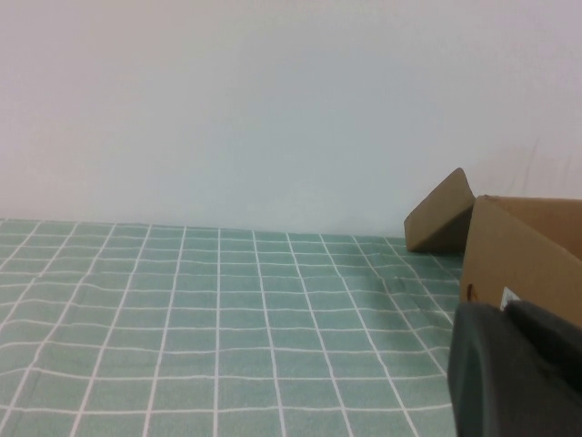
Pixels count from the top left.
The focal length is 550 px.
closer to camera (pixel (x=471, y=262) vs pixel (x=95, y=215)): Pixel (x=471, y=262)
measured depth of pixel (x=401, y=240): 738 mm
pixel (x=435, y=81) depth: 673 mm
pixel (x=298, y=383) vs pixel (x=103, y=192) farther: Pixel (x=103, y=192)
